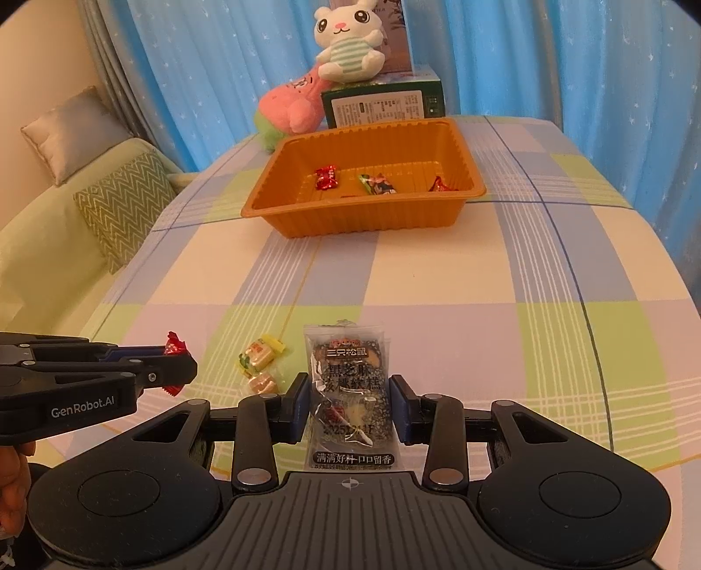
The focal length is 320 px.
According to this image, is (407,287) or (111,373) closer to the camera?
(111,373)

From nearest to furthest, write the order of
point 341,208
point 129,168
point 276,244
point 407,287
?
point 407,287 < point 341,208 < point 276,244 < point 129,168

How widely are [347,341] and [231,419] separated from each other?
0.225 feet

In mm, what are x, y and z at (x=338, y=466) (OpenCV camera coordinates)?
(-5, 64, 119)

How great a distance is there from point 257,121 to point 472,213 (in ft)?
1.582

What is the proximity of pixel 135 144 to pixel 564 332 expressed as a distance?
1.602 metres

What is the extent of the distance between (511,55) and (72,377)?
925mm

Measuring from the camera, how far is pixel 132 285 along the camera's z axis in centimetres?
41.4

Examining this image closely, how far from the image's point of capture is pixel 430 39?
0.539 metres

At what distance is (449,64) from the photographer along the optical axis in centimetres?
57.6

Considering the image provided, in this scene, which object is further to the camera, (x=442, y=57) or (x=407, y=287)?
(x=442, y=57)

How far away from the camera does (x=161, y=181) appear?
1.108m

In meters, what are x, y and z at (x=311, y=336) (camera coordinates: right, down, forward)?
(-0.017, 0.015, 0.145)

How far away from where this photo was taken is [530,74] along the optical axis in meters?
0.540

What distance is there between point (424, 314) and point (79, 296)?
1.374m

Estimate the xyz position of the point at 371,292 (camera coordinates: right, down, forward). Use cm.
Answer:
(2.1, -1.1, 31.8)

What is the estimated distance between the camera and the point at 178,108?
3.479ft

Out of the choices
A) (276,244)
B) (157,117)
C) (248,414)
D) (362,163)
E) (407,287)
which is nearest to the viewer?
(248,414)

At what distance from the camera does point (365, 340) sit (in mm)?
144

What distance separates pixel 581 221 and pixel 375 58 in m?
0.385

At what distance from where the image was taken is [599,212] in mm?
334

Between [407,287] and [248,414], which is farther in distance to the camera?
[407,287]

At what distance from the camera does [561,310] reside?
0.258m
